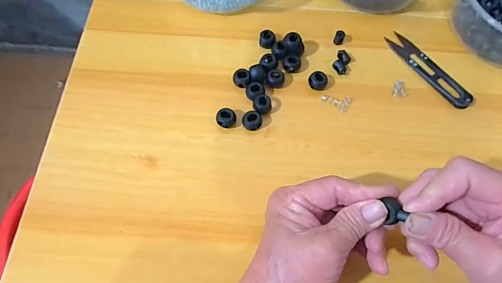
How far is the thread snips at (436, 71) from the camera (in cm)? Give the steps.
Edges: (385, 37), (466, 108)
Physical size ≈ 10.4 cm
Size in the image = sqrt((466 - 385)^2 + (108 - 37)^2) = 108 px
Focal length ≈ 340 px
Distance from the camera = focal length * physical size / size in the image = 340 * 10.4 / 108 = 32.7 cm
